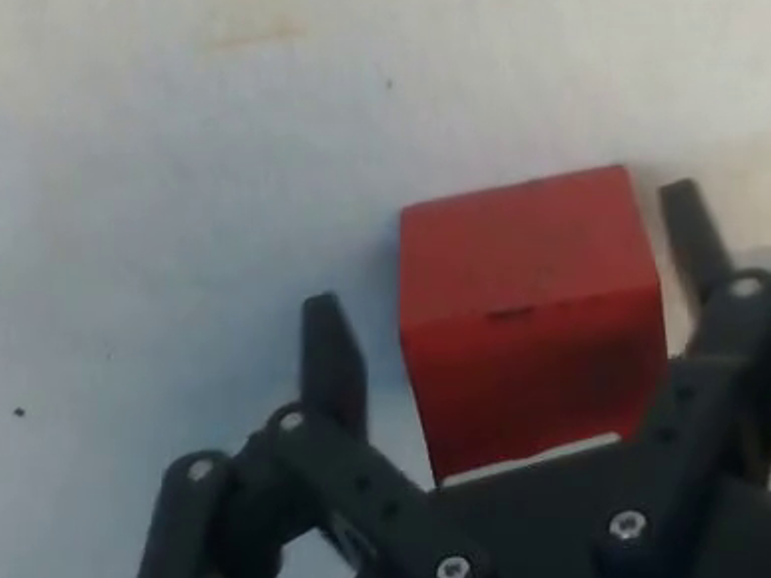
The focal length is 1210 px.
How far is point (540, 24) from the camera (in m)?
0.24
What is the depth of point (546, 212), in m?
0.25
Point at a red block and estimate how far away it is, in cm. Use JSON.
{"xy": [528, 282], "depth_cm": 23.0}
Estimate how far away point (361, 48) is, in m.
0.25
